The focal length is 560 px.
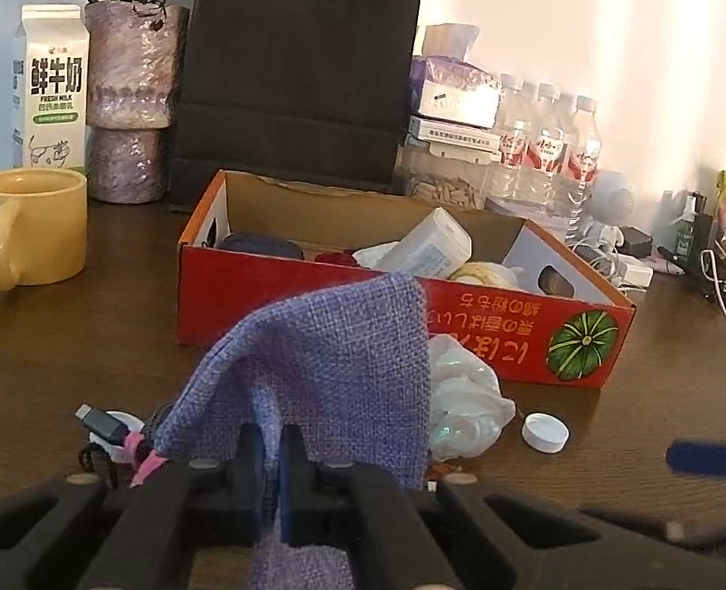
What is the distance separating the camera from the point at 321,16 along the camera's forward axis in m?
0.573

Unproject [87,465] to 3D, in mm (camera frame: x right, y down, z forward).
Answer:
(-119, 76, 217)

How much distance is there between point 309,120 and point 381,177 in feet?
0.348

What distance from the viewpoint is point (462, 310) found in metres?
0.368

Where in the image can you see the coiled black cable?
[118,438]

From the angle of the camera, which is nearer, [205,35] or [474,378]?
[474,378]

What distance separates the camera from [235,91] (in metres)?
0.593

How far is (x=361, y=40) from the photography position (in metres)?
0.585

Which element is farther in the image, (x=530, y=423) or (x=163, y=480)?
(x=530, y=423)

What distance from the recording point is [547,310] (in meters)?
0.377

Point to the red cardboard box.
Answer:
[326, 271]

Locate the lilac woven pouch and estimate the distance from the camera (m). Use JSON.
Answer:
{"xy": [321, 356], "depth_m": 0.147}

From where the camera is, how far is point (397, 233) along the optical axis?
579 mm

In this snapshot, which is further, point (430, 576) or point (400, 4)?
point (400, 4)

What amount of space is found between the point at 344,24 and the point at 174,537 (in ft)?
1.993

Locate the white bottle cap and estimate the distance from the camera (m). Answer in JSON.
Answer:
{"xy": [545, 431], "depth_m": 0.332}

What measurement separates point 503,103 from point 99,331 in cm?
59.6

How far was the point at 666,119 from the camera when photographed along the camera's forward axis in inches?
31.55

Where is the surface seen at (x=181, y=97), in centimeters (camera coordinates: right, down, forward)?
(-20.0, -22.5, 58.5)

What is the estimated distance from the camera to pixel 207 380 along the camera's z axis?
5.64 inches

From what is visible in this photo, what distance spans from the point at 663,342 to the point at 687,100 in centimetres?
50.4
